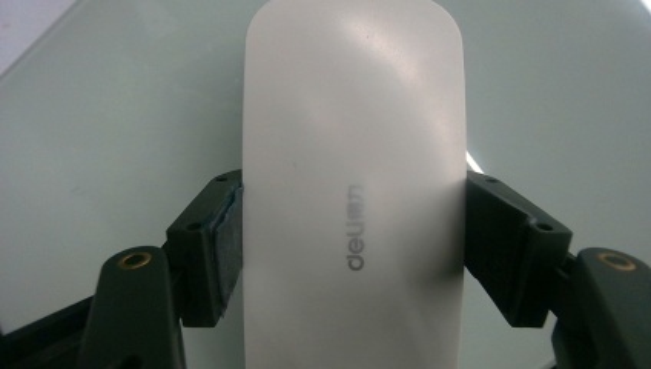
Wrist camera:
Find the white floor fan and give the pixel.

I don't see a white floor fan.

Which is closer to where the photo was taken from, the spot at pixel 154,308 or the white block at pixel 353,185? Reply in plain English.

The spot at pixel 154,308 is closer.

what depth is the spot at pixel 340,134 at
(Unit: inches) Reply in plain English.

3.6 inches.

